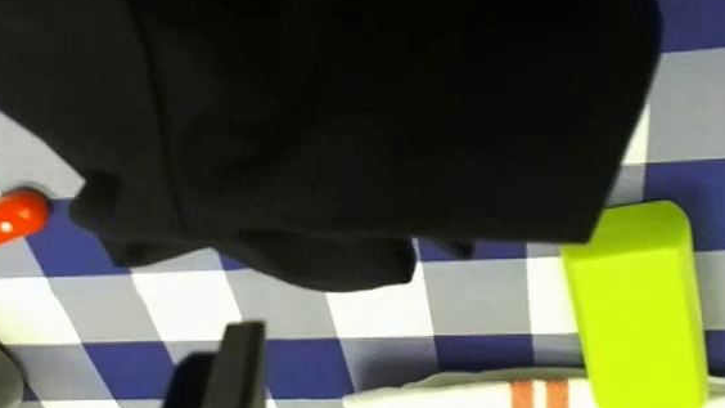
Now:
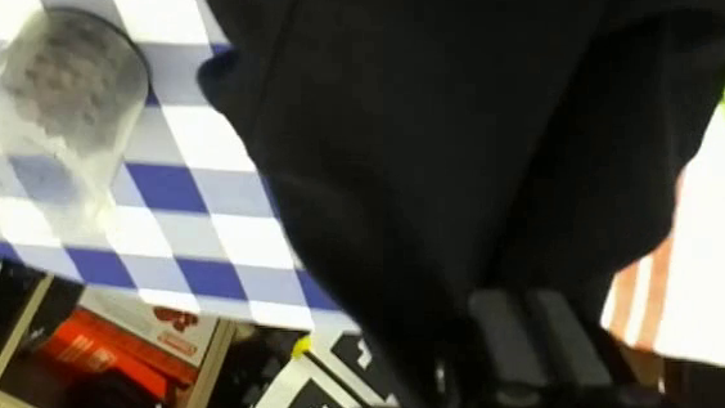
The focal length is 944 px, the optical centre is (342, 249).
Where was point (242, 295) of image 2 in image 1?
out of view
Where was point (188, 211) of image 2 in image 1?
out of view
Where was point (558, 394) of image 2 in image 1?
on the gripper
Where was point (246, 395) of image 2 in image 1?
out of view
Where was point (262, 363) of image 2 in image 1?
out of view
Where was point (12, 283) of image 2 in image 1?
out of view
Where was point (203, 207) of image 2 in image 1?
out of view
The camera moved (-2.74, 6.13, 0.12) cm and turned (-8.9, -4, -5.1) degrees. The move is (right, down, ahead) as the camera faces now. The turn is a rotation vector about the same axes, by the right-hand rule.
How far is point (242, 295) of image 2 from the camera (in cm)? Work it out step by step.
Same point in image 1: out of view, so can't triangulate
Depth ≈ 61.4 cm
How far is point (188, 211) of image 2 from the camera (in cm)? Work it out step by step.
Same point in image 1: out of view, so can't triangulate
Depth ≈ 55.4 cm
